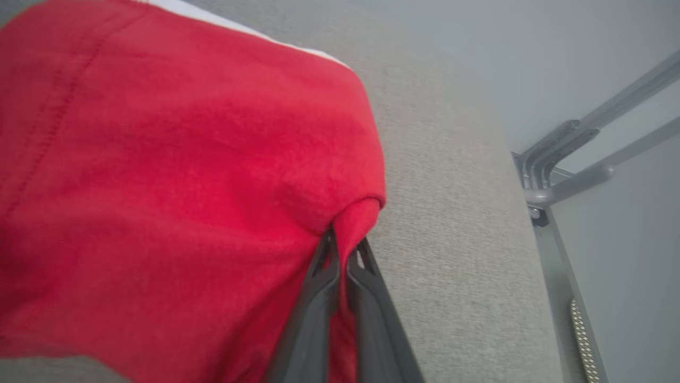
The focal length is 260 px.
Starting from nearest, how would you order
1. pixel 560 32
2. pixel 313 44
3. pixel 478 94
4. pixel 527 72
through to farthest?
pixel 313 44 → pixel 478 94 → pixel 560 32 → pixel 527 72

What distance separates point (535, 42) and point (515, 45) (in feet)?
0.12

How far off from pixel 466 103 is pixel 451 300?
0.702 feet

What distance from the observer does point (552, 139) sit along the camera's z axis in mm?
656

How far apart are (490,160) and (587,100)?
1.878ft

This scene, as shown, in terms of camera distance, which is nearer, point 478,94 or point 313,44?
point 313,44

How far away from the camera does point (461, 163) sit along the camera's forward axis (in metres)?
0.22

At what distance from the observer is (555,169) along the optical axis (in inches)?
26.84

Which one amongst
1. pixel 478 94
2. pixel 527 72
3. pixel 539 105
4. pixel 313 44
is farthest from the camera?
pixel 539 105

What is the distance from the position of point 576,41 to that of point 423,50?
1.366ft

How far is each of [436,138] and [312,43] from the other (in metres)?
0.14

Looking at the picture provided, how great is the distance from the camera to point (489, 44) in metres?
0.52

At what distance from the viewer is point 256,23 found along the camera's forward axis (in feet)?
0.75

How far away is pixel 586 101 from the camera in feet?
1.86

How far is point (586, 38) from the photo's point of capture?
468mm

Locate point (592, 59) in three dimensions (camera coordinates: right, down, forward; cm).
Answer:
(50.7, -30.6, 49.5)

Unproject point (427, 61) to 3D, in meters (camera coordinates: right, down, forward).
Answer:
(0.101, -0.170, 0.294)

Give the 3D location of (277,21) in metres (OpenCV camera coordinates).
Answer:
(-0.058, -0.179, 0.242)

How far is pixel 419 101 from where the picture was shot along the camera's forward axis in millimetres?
245

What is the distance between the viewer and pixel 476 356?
0.15m

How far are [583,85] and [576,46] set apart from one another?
0.10m

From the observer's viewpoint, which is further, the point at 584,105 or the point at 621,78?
the point at 584,105
